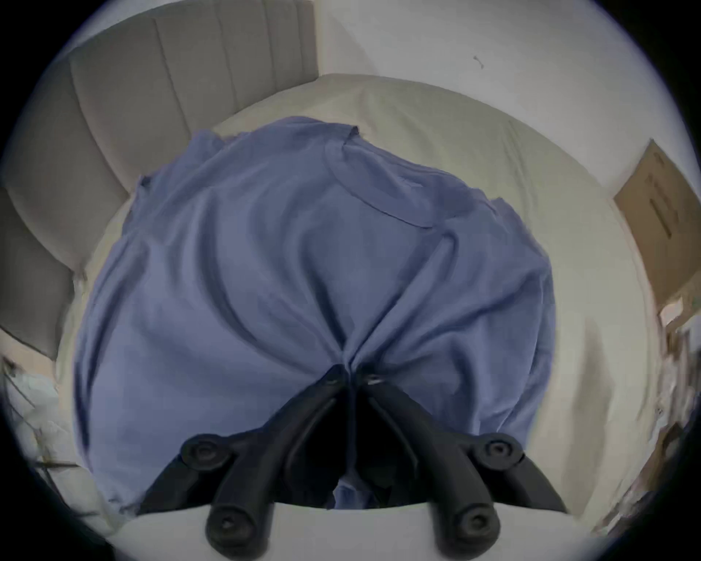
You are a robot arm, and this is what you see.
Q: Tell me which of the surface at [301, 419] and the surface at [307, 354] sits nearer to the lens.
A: the surface at [301, 419]
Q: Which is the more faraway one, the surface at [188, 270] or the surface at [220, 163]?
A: the surface at [220, 163]
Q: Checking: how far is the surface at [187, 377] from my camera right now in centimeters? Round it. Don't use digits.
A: ten centimetres
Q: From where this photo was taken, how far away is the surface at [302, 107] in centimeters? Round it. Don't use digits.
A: twenty-eight centimetres
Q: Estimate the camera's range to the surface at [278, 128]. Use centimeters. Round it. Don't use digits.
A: seventeen centimetres
